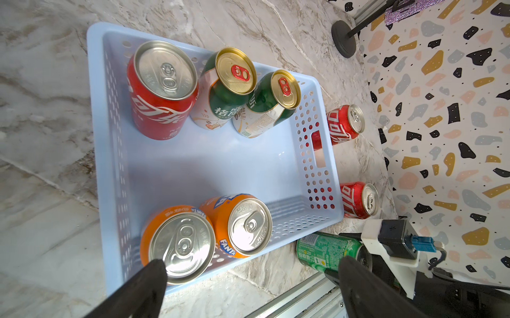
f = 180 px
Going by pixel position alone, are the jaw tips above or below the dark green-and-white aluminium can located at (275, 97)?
In the image, the jaw tips are below the dark green-and-white aluminium can located at (275, 97).

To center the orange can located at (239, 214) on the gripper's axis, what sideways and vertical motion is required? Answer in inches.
Aligning the claw with the orange can located at (239, 214) in the gripper's frame takes 0.5 in to the left and 1.4 in down.

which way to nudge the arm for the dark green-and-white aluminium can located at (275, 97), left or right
Looks like right.

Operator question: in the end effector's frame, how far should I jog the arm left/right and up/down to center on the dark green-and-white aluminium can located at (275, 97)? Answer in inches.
It's 1.2 in to the right and 2.3 in up.

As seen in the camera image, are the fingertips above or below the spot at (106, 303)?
The fingertips appear above the spot at (106, 303) in the camera image.

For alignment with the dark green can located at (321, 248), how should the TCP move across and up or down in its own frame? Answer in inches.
The alignment correction needed for the dark green can located at (321, 248) in the gripper's own frame is 4.6 in to the right and 6.5 in down.

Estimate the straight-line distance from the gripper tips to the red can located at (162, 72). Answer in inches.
Roughly 6.6 in.

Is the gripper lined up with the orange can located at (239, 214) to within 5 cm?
yes

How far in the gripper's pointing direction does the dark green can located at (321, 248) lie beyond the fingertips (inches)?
5.8 in ahead.

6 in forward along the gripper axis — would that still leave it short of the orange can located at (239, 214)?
no

